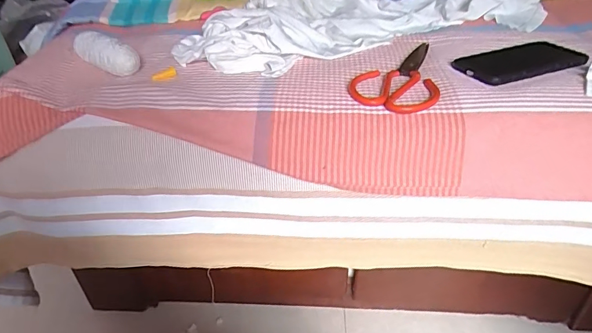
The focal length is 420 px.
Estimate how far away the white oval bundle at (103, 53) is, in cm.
64.8
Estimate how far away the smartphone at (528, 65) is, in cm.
58.0
